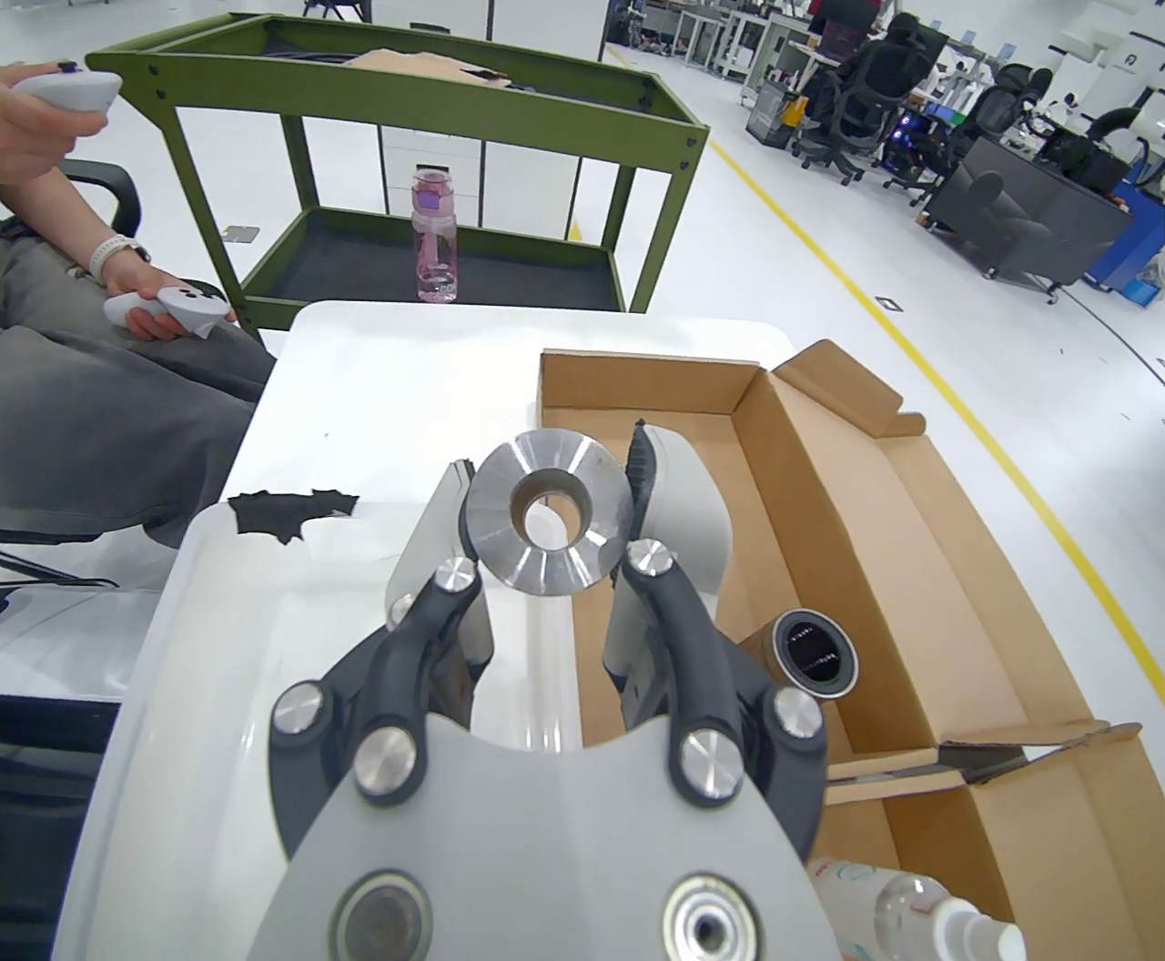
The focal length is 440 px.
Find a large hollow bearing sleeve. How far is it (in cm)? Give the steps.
Position in the image: (535, 465)
Edges: (465, 511), (631, 511)
Size in the image = 631 - 465 = 166 px
Physical size ≈ 4.1 cm
Distance = focal length × physical size / size in the image = 440 × 4.1 / 166 = 10.9 cm
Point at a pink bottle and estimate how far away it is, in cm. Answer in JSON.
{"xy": [434, 225], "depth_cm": 72.0}
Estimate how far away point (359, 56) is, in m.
0.637
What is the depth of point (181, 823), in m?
0.207
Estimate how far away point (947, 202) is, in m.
2.824
